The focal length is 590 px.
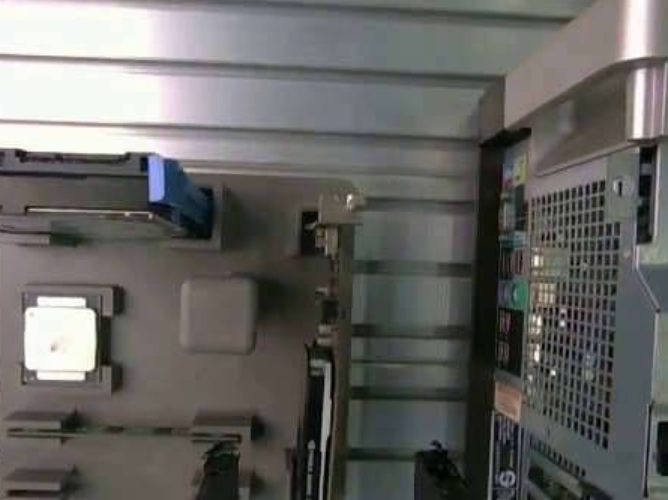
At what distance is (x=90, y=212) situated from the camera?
21.0 cm

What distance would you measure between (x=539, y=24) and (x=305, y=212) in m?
0.20

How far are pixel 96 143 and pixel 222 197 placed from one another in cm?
10.0

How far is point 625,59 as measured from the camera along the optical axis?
22.2 centimetres

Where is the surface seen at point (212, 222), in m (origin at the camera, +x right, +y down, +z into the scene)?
(-0.067, -0.015, 0.325)

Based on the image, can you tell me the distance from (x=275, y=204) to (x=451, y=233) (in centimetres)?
11.2

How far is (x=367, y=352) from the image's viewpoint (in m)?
0.37

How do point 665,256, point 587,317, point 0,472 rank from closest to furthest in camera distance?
1. point 665,256
2. point 587,317
3. point 0,472

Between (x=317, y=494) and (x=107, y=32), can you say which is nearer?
(x=317, y=494)

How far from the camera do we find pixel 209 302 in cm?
22.2

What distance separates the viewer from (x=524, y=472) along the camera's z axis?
0.36 meters

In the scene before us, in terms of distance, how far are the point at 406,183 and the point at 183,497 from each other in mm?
239

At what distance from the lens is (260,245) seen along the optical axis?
363mm

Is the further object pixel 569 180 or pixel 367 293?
pixel 367 293

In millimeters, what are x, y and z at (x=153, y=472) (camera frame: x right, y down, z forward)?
(-111, 137, 350)

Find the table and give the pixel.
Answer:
(198, 36)

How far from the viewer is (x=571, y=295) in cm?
27.6

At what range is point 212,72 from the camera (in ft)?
1.22
